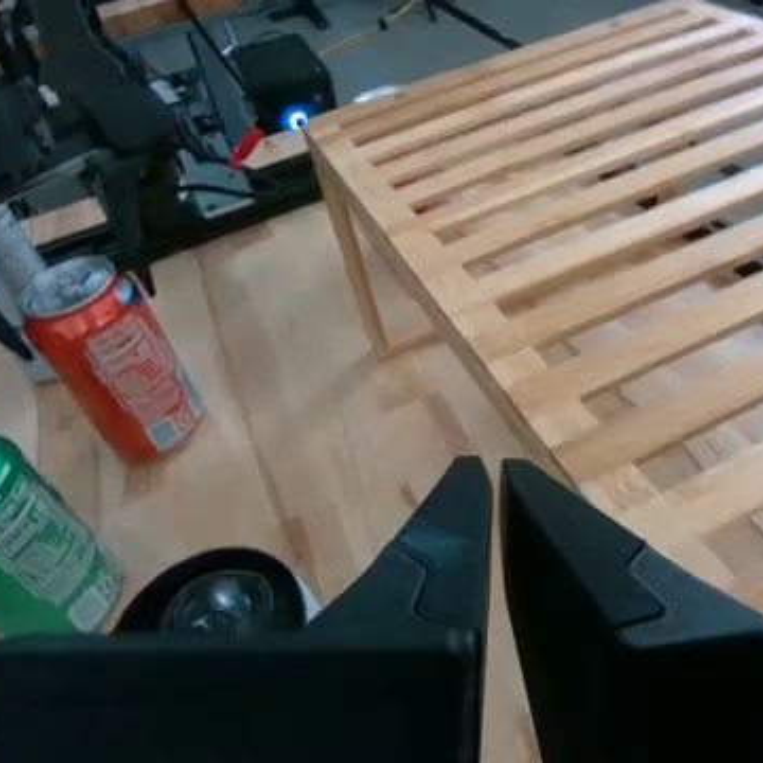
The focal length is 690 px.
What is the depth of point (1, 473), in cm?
30.0
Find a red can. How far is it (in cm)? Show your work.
Location: (94, 331)
Opposite edges: (49, 267), (180, 441)
Apparent size = sqrt((180 - 49)^2 + (441 - 267)^2) = 218 px
Actual size: about 13.0 cm
Distance = focal length * actual size / apparent size = 690 * 13.0 / 218 = 41.1 cm
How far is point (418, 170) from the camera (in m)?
0.32
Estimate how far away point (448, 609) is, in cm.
6.1
